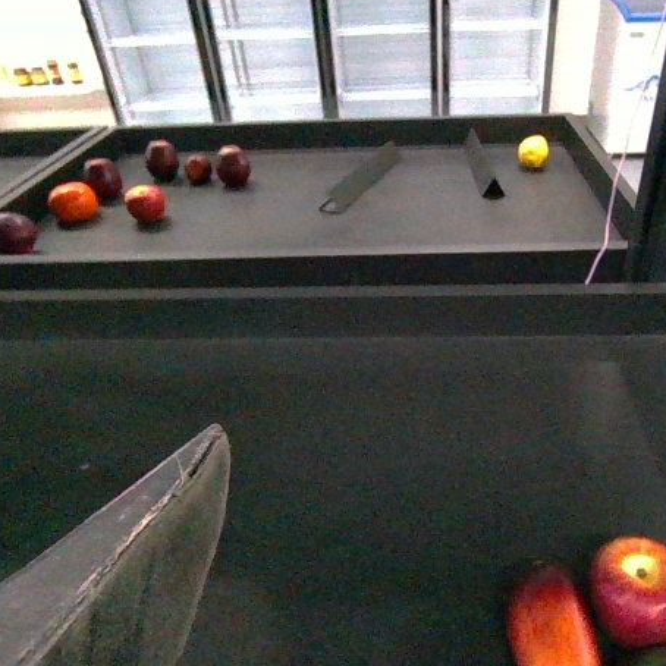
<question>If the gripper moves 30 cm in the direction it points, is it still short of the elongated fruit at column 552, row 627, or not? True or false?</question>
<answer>False</answer>
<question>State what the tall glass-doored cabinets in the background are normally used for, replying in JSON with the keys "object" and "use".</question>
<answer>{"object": "glass-doored cabinets", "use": "keeping food and drinks cold and on display"}</answer>
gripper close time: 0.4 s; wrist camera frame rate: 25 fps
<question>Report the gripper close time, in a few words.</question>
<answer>0.4 s</answer>
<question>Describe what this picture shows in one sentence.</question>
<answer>Several mostly red and dark purple fruits and one yellow one are scattered on large dark display trays, with glass-doored cabinets with shelves behind them and a worn gripper finger in the foreground.</answer>
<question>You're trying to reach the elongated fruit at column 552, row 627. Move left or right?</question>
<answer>right</answer>
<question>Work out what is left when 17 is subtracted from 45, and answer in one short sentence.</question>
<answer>Subtracting 17 from 45 leaves 28.</answer>
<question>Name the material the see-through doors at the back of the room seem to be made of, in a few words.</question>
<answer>Clear glass</answer>
